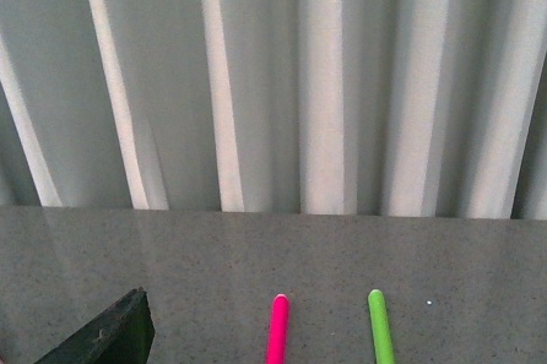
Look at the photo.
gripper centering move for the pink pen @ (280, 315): left 3.1 cm, down 26.5 cm
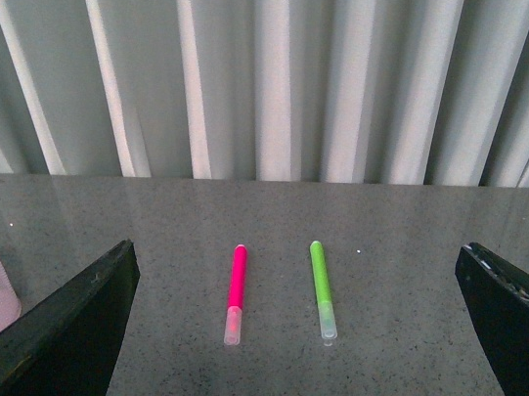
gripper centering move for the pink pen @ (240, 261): left 3.1 cm, down 26.5 cm
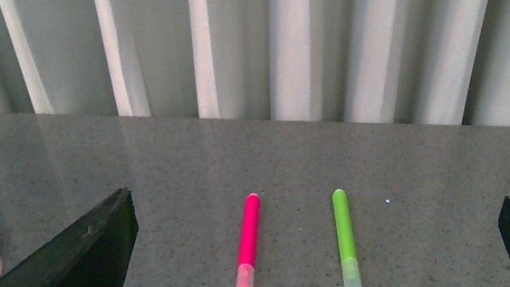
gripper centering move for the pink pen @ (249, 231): left 3.3 cm, down 26.3 cm
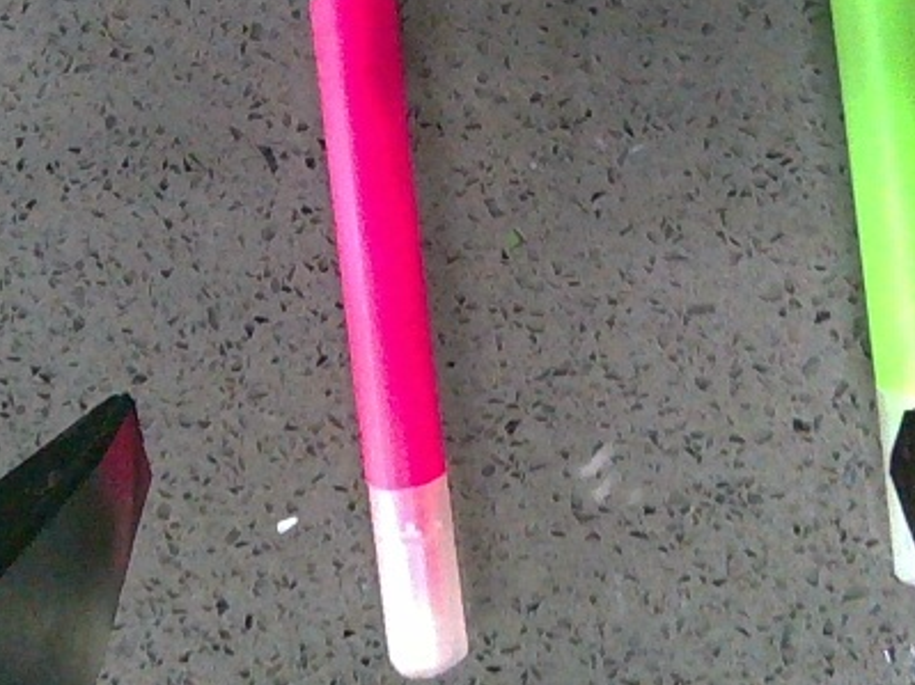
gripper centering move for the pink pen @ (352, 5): left 2.2 cm, up 2.2 cm
